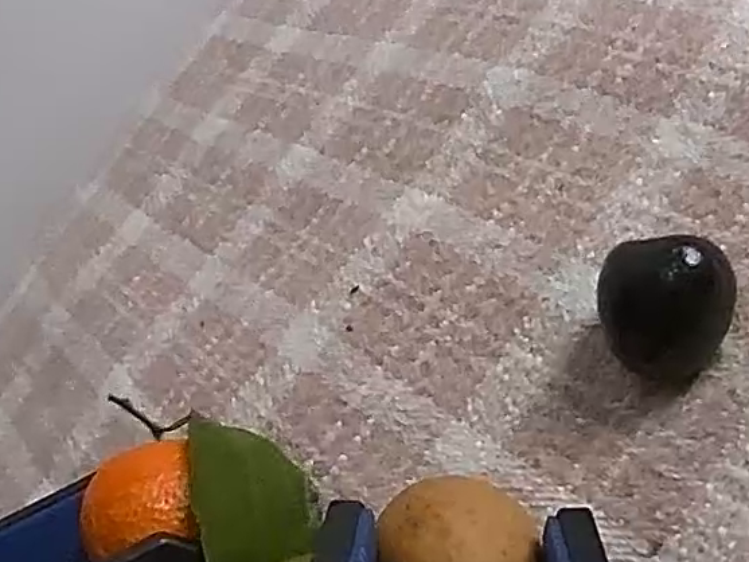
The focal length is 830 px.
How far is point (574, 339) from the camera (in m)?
0.15
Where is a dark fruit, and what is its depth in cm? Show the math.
Location: (663, 288)
Endpoints: (666, 237), (666, 381)
Size in the image = 381 - 237 = 144 px
Physical size ≈ 2.4 cm
Distance = focal length × physical size / size in the image = 830 × 2.4 / 144 = 13.8 cm
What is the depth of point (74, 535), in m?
0.16
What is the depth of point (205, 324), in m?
0.20
